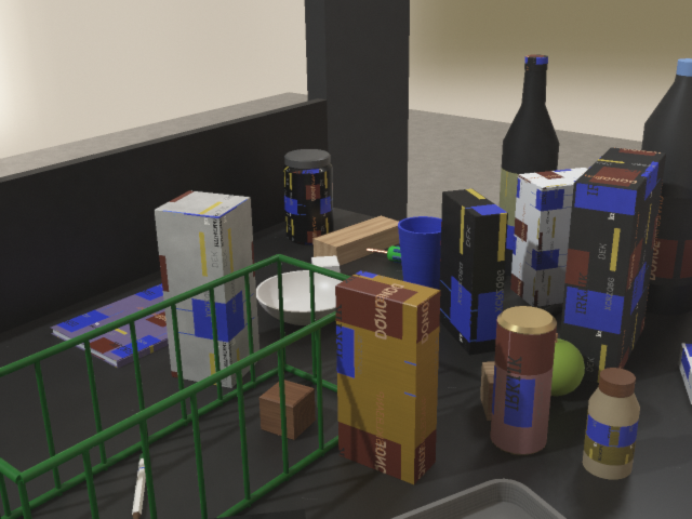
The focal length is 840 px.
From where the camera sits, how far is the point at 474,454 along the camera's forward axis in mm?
789

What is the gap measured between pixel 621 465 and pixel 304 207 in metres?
0.673

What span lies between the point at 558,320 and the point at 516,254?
112 mm

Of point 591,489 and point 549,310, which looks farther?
point 549,310

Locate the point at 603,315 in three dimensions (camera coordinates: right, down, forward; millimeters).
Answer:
(270, 58, 876)

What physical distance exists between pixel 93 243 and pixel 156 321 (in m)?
0.161

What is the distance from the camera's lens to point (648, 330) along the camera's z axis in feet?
3.354

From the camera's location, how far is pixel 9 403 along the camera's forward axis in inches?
34.88

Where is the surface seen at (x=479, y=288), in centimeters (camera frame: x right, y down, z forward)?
(15.0, 3.2, 94.0)

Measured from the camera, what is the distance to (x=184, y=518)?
0.710 metres

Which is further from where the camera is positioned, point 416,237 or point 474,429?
point 416,237

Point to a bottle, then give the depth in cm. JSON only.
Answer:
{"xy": [612, 425], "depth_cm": 73.1}

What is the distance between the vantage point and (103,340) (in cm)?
100.0

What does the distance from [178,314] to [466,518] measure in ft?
1.238

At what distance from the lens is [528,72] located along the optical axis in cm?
110.1

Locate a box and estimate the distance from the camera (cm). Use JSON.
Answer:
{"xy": [611, 256], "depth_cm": 85.1}

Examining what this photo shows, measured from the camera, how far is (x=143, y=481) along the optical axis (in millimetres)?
748

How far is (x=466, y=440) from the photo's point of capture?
0.810m

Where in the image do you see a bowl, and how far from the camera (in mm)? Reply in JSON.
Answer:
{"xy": [298, 296], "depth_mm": 1110}

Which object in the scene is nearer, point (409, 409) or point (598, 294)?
point (409, 409)

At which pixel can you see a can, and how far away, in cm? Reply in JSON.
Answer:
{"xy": [522, 380], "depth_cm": 75.2}
